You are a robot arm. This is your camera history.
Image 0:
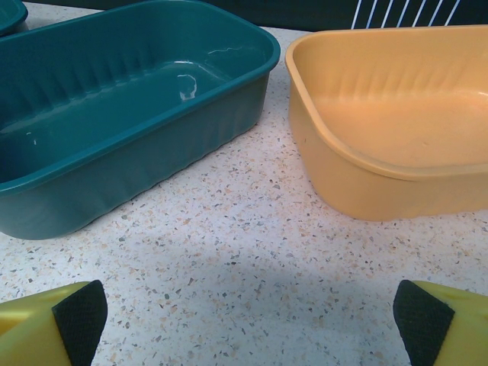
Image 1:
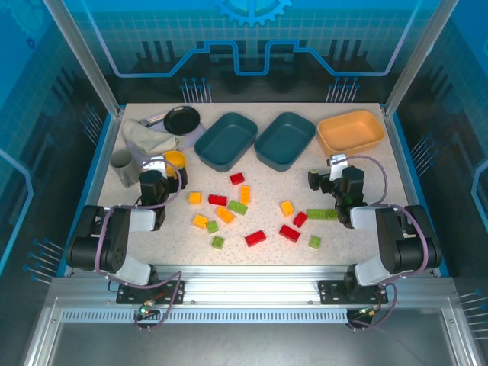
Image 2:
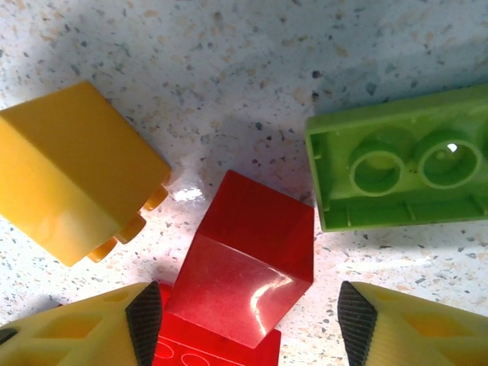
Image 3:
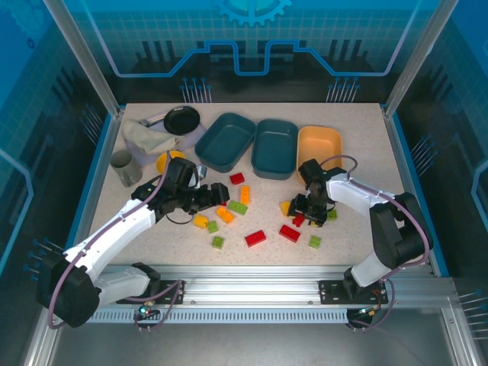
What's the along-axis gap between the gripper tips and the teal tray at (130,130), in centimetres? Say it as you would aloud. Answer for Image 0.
nine centimetres
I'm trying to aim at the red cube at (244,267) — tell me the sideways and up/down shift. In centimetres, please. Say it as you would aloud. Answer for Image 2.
zero centimetres to the left and two centimetres up
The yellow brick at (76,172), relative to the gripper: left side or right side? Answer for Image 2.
left
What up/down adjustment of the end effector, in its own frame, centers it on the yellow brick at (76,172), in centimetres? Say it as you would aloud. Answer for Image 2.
four centimetres up
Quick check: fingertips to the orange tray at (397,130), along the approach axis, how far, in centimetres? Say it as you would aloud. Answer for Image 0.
nineteen centimetres
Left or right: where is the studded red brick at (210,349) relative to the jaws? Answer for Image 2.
left
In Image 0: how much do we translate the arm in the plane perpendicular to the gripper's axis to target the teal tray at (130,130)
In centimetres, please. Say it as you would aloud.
six centimetres to the left and three centimetres up
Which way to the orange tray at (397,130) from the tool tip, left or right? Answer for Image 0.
right
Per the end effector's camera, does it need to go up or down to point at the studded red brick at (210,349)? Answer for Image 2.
down
